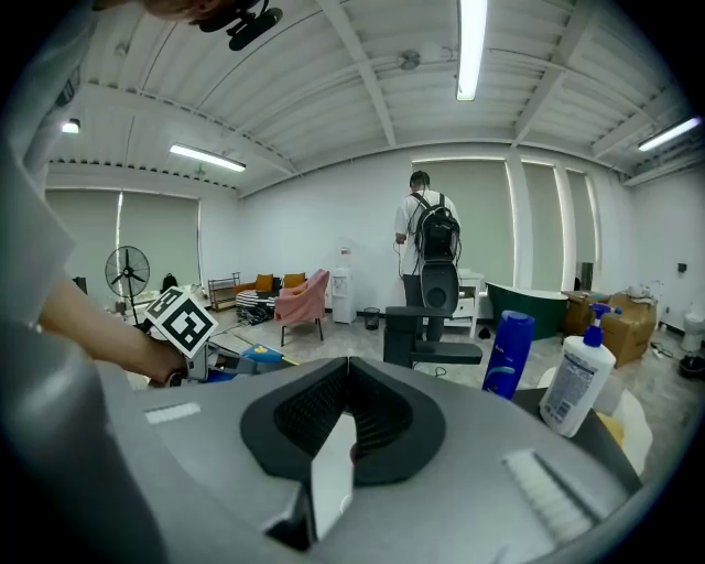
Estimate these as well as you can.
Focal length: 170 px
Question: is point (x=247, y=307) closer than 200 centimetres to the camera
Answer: no

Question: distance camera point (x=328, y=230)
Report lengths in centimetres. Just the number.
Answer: 277.5

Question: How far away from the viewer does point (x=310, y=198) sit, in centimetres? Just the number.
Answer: 285.0

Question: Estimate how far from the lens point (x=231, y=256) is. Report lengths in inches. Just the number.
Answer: 137.2

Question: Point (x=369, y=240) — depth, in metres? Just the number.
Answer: 2.536

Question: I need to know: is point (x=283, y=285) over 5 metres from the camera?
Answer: no

